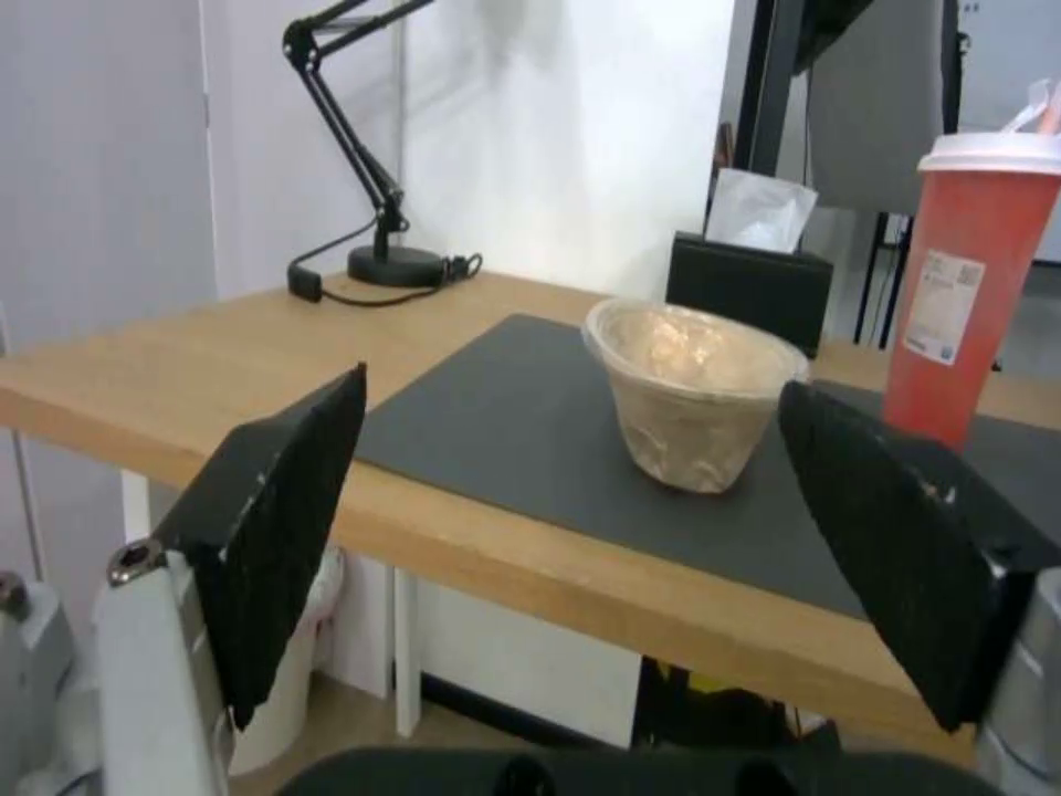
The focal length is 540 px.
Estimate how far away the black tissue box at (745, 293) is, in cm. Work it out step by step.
Real size ~ 19.6 cm
Edges: (667, 279), (825, 308)
Apparent size = sqrt((825 - 667)**2 + (308 - 279)**2) = 161 px
Depth = focal length * real size / apparent size = 540 * 19.6 / 161 = 65.7 cm
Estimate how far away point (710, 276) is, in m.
0.698
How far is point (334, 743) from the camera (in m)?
1.110
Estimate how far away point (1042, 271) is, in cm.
223.9
